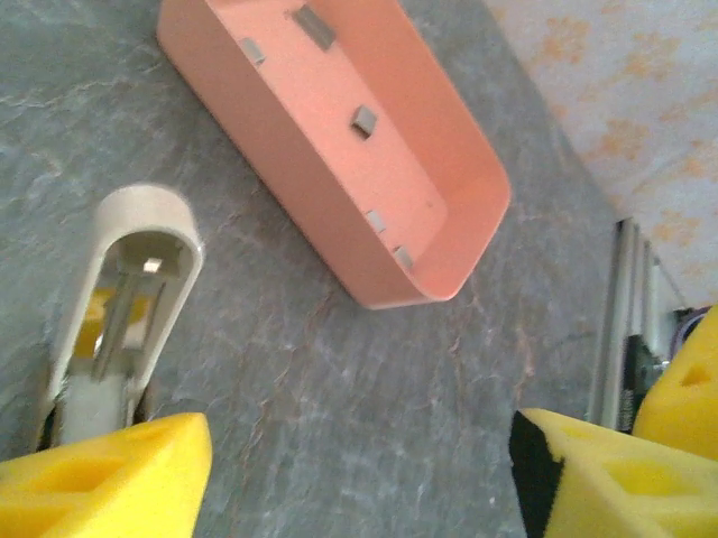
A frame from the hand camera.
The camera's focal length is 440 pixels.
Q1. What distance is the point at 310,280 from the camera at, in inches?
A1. Approximately 8.0 in.

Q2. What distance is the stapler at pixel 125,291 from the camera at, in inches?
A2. Approximately 4.0 in.

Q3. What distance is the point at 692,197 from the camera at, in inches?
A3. Approximately 20.7 in.

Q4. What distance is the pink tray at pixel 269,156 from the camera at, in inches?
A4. Approximately 7.3 in.

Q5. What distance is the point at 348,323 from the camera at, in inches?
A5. Approximately 8.3 in.

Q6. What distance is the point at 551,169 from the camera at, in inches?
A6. Approximately 17.6 in.

